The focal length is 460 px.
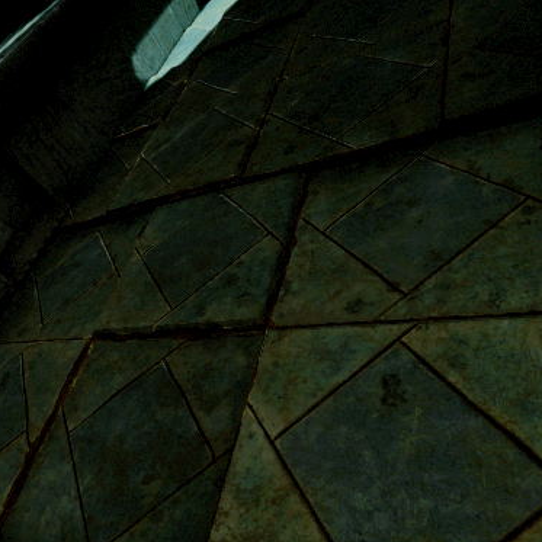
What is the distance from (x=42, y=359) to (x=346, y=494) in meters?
1.40

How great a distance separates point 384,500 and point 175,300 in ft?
3.35

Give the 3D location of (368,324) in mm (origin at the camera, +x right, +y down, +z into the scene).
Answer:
(260, 151, 1288)

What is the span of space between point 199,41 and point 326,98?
6.35 ft

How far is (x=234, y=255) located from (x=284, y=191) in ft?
1.11

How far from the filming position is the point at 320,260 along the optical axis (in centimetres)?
155

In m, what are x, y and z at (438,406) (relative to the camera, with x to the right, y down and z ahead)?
(0.37, 0.30, 1.05)

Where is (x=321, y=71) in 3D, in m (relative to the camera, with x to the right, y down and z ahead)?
(0.23, -0.94, 2.35)

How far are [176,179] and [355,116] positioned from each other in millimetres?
856

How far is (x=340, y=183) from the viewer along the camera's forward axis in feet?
5.84

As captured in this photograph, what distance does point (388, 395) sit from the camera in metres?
1.11

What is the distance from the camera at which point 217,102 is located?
2.64 m

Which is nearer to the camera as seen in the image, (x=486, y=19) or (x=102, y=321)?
(x=102, y=321)

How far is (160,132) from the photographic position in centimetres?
274

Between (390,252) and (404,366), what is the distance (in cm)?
42

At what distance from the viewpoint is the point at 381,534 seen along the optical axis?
914mm

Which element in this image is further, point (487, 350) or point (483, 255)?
point (483, 255)

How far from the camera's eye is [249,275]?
1611mm

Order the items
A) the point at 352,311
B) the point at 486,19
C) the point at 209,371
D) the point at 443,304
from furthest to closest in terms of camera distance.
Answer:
1. the point at 486,19
2. the point at 209,371
3. the point at 352,311
4. the point at 443,304

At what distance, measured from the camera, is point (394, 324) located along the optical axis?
4.08 feet

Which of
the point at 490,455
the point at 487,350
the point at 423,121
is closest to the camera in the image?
the point at 490,455

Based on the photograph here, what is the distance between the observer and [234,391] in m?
1.36

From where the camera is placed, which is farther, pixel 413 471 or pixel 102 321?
pixel 102 321
